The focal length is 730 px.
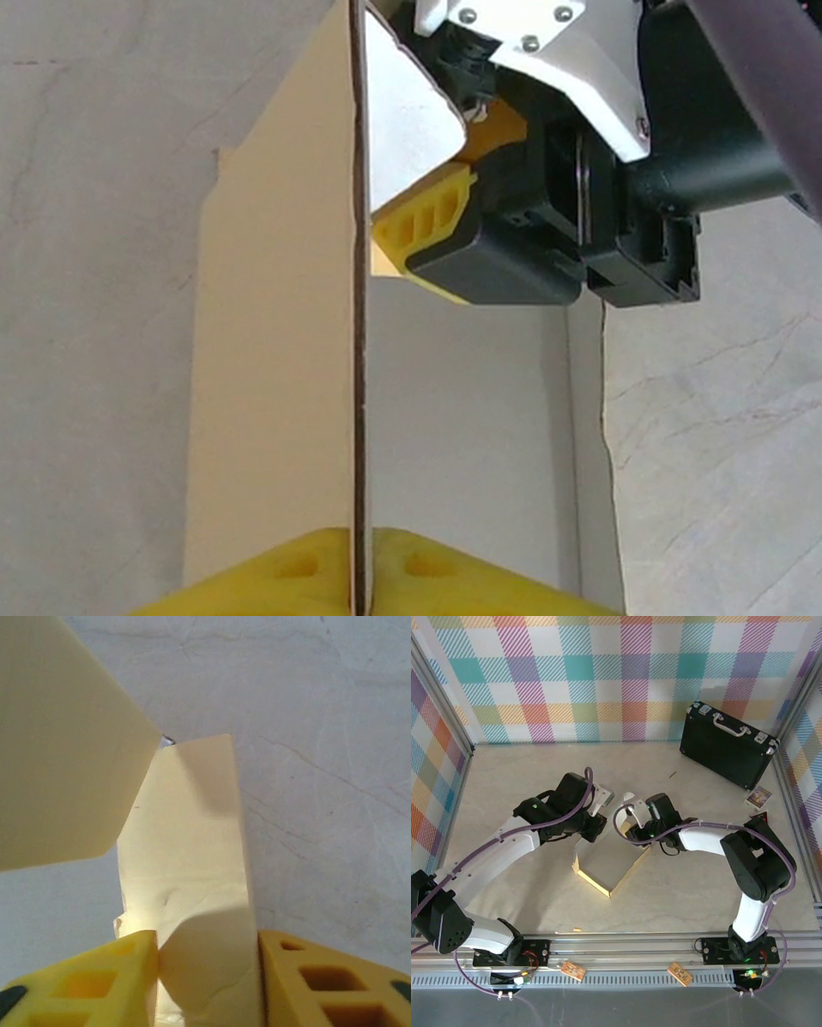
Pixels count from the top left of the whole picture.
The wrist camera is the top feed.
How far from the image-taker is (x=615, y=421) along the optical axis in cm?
29.7

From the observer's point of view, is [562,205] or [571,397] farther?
[571,397]

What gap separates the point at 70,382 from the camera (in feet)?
0.876

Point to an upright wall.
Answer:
[274,331]

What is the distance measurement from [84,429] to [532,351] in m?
0.176

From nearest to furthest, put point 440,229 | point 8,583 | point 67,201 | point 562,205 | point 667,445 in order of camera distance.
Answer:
point 562,205 < point 440,229 < point 8,583 < point 67,201 < point 667,445

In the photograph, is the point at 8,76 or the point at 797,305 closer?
the point at 8,76

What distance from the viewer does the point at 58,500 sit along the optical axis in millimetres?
260

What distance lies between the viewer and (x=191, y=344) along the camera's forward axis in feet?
0.906

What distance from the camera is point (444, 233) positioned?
0.209 metres

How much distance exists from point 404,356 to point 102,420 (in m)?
0.117

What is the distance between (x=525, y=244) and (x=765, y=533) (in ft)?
0.592

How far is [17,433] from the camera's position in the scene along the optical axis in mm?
261

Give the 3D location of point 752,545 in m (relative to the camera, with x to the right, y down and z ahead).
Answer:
(0.135, 0.094, 0.297)

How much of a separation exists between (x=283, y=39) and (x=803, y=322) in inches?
9.86

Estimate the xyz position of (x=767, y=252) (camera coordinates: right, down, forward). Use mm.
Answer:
(152, -24, 321)

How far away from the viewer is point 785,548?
29.9 cm

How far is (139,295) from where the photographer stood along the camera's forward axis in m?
0.277
